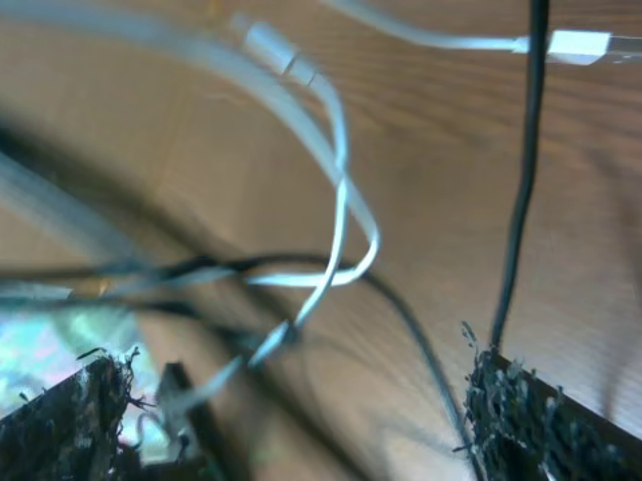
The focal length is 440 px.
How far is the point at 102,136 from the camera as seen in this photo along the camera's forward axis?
2.582ft

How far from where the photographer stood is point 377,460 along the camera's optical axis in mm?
326

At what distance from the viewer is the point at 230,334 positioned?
52.5 cm

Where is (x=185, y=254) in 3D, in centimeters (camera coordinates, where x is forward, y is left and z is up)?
(68.2, 21.9, -2.2)

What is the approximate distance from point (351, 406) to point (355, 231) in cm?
14.8

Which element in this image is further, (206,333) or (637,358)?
(206,333)

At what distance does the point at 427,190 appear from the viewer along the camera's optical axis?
33.9cm

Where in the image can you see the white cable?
(340, 147)

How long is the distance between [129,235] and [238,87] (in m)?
0.422

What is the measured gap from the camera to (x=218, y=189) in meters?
0.633

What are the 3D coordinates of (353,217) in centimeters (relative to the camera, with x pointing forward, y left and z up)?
(39.7, -2.9, 2.1)

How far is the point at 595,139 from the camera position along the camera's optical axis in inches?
10.07

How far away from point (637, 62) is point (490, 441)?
0.843 ft

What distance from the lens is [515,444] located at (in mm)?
70

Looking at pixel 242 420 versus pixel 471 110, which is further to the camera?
pixel 242 420

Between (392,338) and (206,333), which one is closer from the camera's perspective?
(392,338)

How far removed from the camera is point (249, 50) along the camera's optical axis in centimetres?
64.1

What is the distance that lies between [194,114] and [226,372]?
483 millimetres
